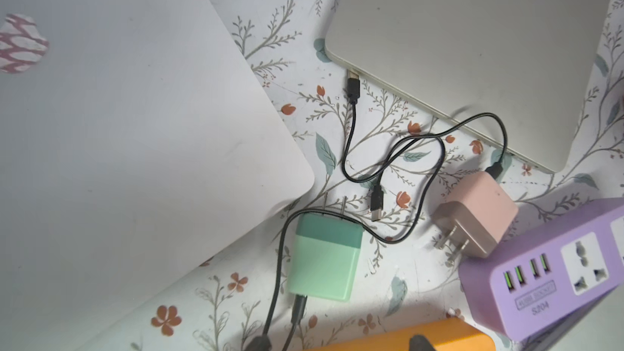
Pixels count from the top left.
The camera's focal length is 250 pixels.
(1) Please compare the white closed laptop at <117, 118> and the purple plastic power strip at <562, 267> and say which is nearer to the camera.
[1] the purple plastic power strip
[2] the white closed laptop
Solution: 2
(2) I want to know how far the orange plastic power strip at <373, 348> is from the camera.
[1] 33 mm
[2] 72 mm
[3] 345 mm
[4] 158 mm
Solution: 4
(3) To pick up the pink square charger brick at <475, 216>, how wide is it across?
[1] 106 mm
[2] 48 mm
[3] 230 mm
Solution: 2
(4) How far away from the viewer does the silver closed laptop at <472, 40> sit?
[1] 123 mm
[2] 183 mm
Solution: 2
